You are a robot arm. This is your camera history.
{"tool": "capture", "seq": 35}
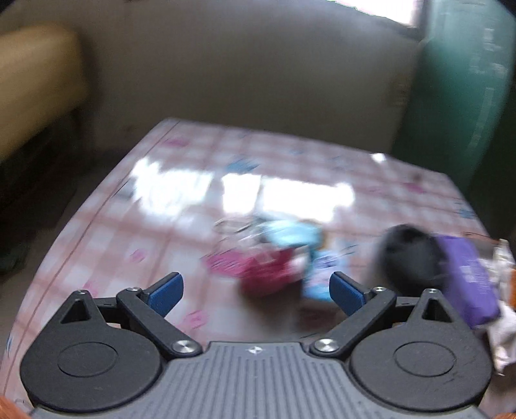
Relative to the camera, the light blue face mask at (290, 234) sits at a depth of 0.263 m.
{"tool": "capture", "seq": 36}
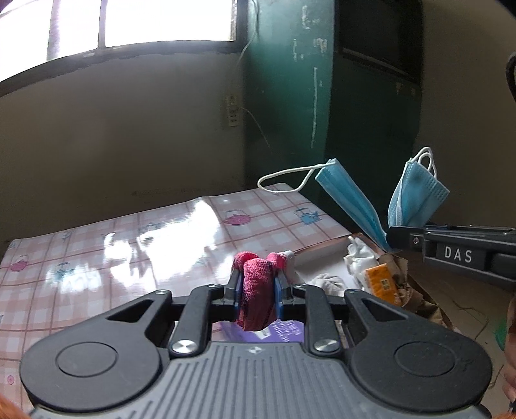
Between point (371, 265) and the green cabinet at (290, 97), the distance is 0.739 m.
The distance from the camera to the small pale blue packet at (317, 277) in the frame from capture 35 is 0.260 m.
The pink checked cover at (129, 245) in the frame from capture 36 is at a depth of 0.463 m.
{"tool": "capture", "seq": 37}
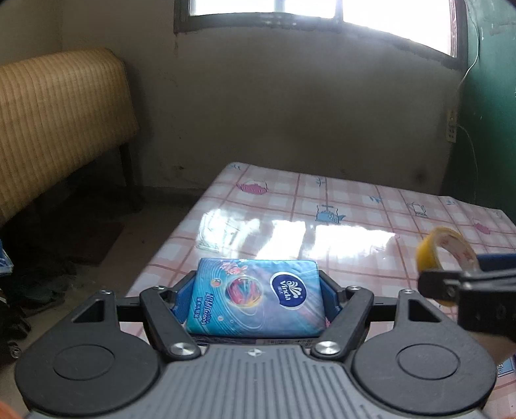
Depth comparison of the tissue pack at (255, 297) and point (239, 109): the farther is point (239, 109).
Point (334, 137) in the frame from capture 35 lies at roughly 1.143 m from the camera.
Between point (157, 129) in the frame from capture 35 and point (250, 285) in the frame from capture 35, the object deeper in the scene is point (157, 129) in the frame from capture 35.
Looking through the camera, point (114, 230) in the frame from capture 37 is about 1.025 m away.
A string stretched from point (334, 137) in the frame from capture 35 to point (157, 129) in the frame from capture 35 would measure 0.904 m.
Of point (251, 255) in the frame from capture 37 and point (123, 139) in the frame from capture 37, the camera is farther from point (123, 139) in the frame from capture 37.
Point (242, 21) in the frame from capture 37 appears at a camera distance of 0.833 m.
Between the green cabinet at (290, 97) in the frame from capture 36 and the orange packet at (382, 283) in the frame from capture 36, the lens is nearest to the orange packet.
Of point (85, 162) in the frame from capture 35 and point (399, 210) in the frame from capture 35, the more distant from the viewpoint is point (85, 162) in the frame from capture 35.
